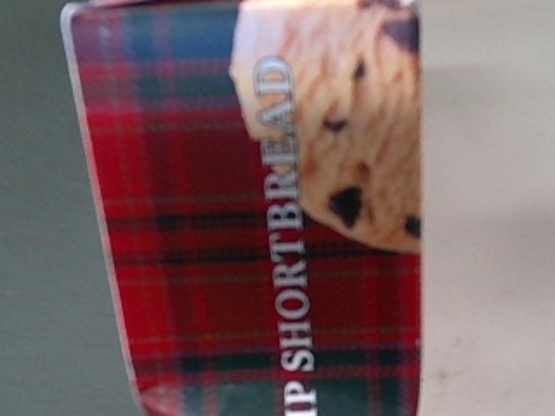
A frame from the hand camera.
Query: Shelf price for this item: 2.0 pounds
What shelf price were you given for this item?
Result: 2.0 pounds
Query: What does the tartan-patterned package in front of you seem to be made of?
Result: Thin cardboard
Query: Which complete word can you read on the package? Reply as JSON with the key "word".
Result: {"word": "SHORTBREAD"}
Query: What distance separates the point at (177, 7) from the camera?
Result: Its depth is about 90 millimetres.
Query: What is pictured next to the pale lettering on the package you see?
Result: A biscuit with dark chips is pictured next to the lettering.
